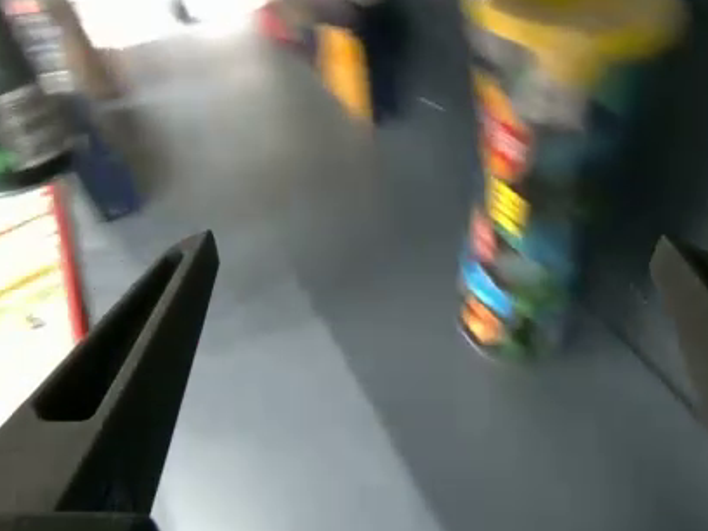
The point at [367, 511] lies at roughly 29.7 cm from the camera.
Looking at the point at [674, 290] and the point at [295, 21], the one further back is the point at [295, 21].
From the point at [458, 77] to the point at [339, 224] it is 13.5 cm.
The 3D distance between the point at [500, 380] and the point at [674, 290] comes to 23.5 cm.
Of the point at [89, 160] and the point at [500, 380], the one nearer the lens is the point at [500, 380].
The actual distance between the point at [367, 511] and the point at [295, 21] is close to 43.9 cm.
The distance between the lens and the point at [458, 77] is 37.7 cm.
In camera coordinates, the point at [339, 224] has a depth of 42.7 cm.
